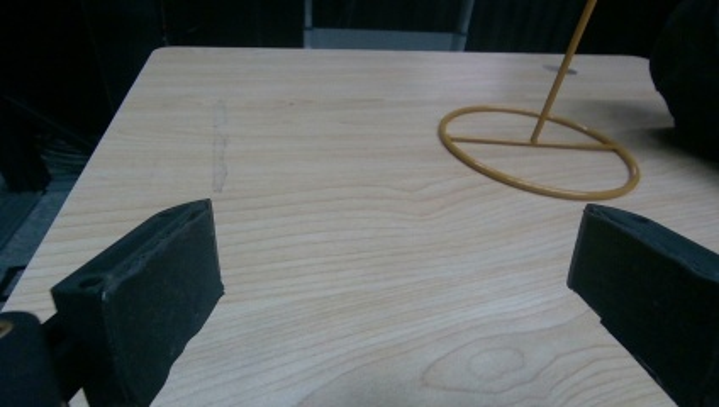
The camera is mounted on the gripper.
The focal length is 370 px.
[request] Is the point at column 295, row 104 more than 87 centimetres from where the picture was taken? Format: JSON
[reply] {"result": false}
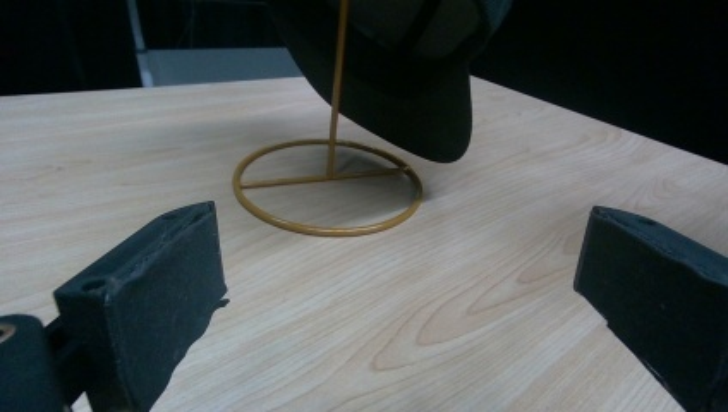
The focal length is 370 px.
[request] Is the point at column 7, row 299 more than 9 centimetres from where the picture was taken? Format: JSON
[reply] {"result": true}
